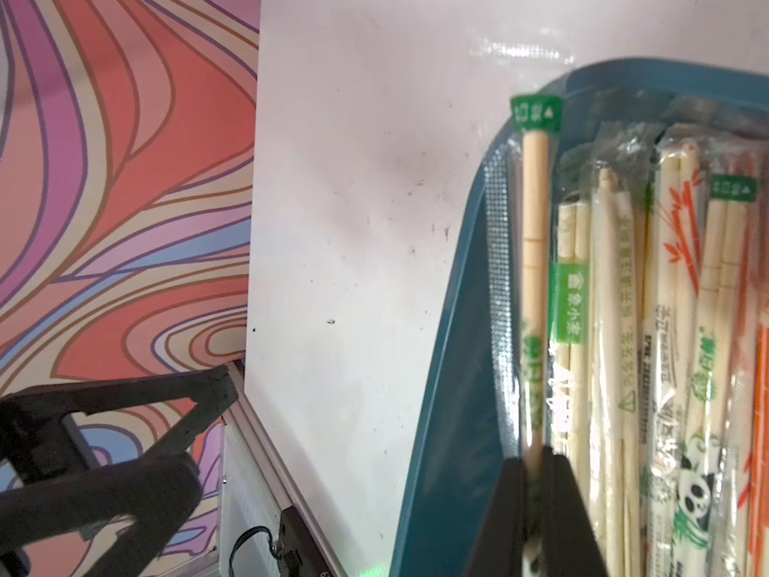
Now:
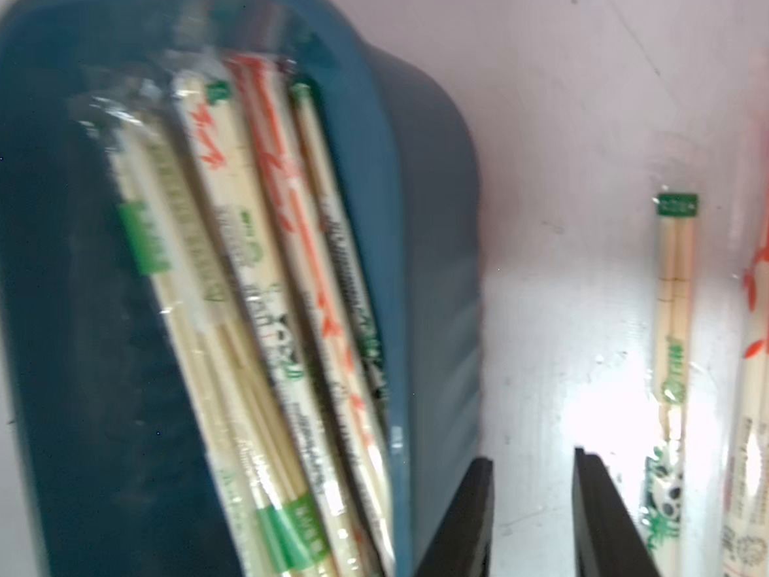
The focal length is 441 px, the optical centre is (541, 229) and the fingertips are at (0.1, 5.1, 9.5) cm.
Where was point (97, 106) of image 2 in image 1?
[579, 158]
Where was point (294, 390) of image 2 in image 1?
[686, 552]
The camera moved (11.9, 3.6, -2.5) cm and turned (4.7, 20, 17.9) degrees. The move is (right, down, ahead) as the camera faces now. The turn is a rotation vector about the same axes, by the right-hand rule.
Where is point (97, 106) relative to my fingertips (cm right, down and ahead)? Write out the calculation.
Same point in image 1: (579, 158)
Lens distortion: small
With the camera's turn undone = (579, 158) rotated by (-4.7, -20, -17.9) degrees = (406, 209)
Parallax in x = 406 - 97 = 309 px
Pixels from centre = 406 - 541 = -135 px
Depth = (focal length * move right - pixels from centre * move ahead) / parallax = (441 * 11.9 - (-135) * (-2.5)) / 309 = (5247.9 - 337.5) / 309 = 4910.4 / 309 = 15.9 cm
Right of the camera ≈ -16.0 cm
Down from the camera ≈ -4.2 cm
Offset = (right, down, depth) - fingertips = (-16.0, -4.2, 15.9) - (0.1, 5.1, 9.5) = (-16.1, -9.3, 6.4) cm
Between the fingers? no
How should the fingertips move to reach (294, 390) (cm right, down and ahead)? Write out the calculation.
Same point in image 1: (686, 552)
Lens distortion: small
With the camera's turn undone = (686, 552) rotated by (-4.7, -20, -17.9) degrees = (627, 542)
Parallax in x = 627 - 294 = 333 px
Pixels from centre = 627 - 541 = 86 px
Depth = (focal length * move right - pixels from centre * move ahead) / parallax = (441 * 11.9 - 86 * (-2.5)) / 333 = (5247.9 - (-215)) / 333 = 5462.9 / 333 = 16.4 cm
Right of the camera ≈ -9.2 cm
Down from the camera ≈ 5.6 cm
Offset = (right, down, depth) - fingertips = (-9.2, 5.6, 16.4) - (0.1, 5.1, 9.5) = (-9.3, 0.5, 6.9) cm
Between the fingers? no
